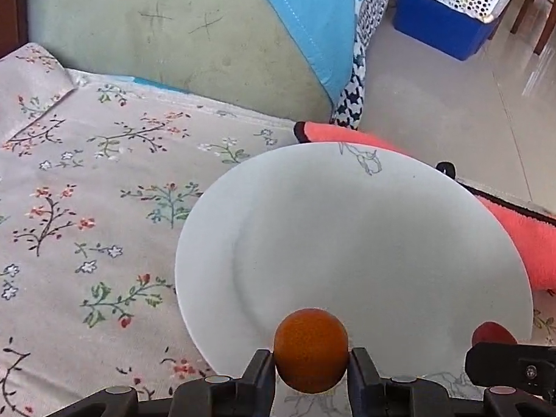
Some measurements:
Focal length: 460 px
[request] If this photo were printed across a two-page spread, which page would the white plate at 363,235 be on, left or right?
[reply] right
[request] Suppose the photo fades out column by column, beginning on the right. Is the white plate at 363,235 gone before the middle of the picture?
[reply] yes
